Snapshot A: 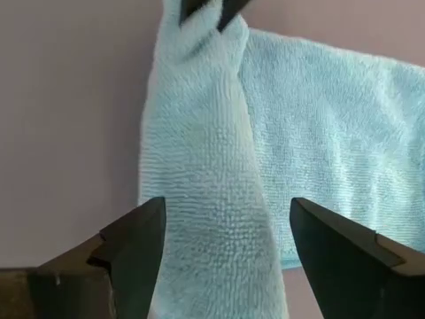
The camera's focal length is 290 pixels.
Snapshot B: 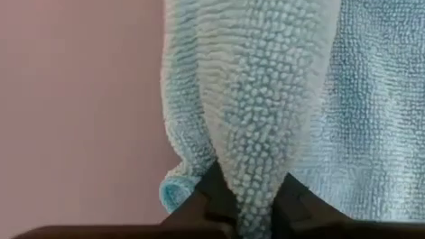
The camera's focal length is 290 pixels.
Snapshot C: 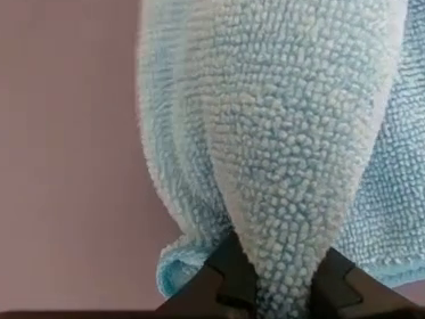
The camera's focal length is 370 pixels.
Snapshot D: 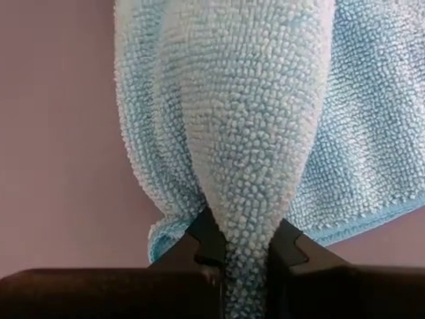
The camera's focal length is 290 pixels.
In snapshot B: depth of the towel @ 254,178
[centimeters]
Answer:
8.2 cm.
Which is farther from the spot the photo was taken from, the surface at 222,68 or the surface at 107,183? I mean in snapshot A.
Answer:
The surface at 107,183.
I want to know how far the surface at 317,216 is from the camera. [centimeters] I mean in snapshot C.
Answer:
8.1 cm.
